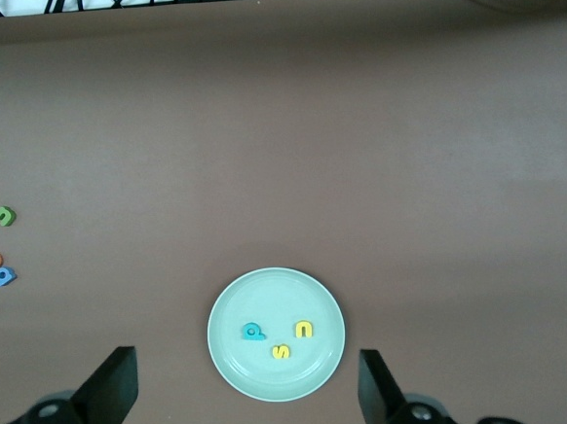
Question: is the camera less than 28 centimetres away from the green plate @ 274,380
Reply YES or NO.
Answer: NO

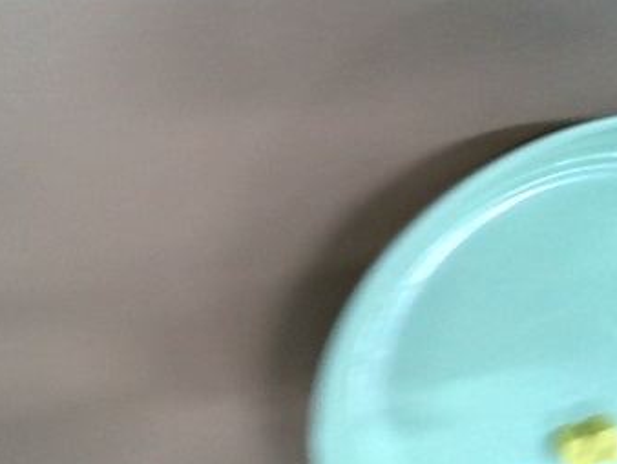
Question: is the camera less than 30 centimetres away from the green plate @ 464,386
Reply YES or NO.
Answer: YES

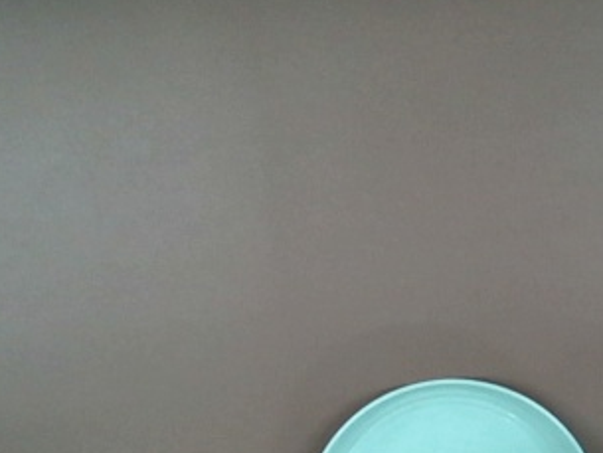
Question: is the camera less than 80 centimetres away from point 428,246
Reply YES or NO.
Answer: YES

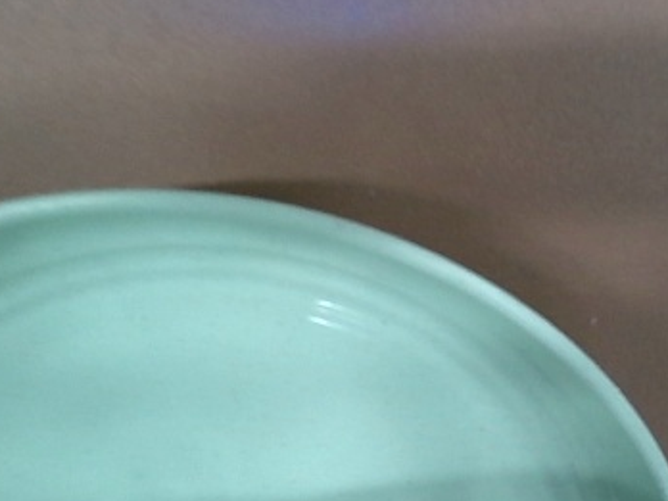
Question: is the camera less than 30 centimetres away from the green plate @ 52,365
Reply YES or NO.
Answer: YES

